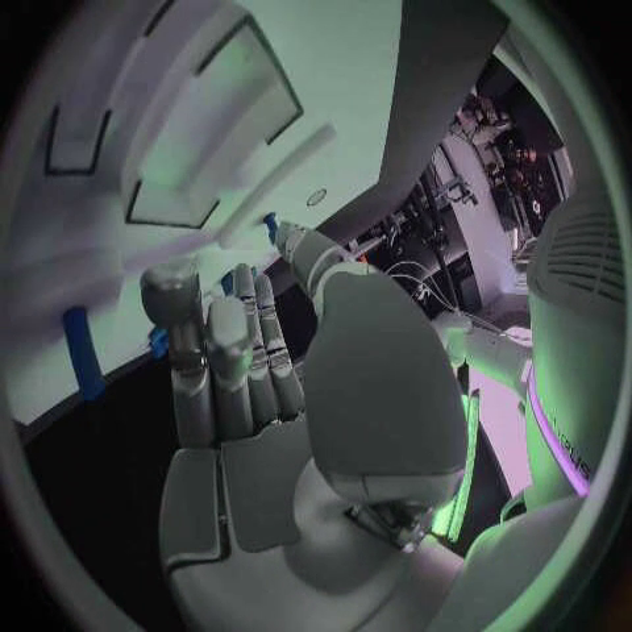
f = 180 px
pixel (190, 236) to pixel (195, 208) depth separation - 3.5 cm.
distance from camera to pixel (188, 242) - 10.3 cm.
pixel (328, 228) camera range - 29.8 cm.
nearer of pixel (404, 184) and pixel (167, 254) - Pixel (167, 254).
